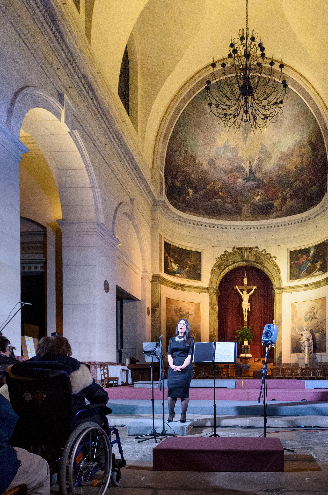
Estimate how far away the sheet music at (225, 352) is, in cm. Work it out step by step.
Edge pixels: (215, 348), (236, 348)
Real size ≈ 26.8 cm
Size in the image = 236 − 215 = 21 px
Focal length ≈ 490 px
Depth = focal length × real size / size in the image = 490 × 26.8 / 21 = 625.3 cm
